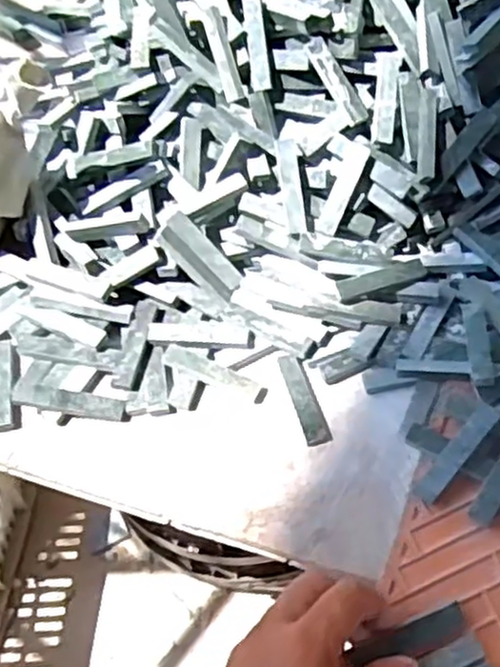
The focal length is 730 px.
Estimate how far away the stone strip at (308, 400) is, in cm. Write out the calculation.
Endpoints: (288, 354), (321, 444)
Actual size ≈ 5.8 cm
Size in pixels = √((321 - 288)² + (444 - 354)²) = 96 px
Depth = focal length × actual size / size in pixels = 730 × 5.8 / 96 = 44.1 cm
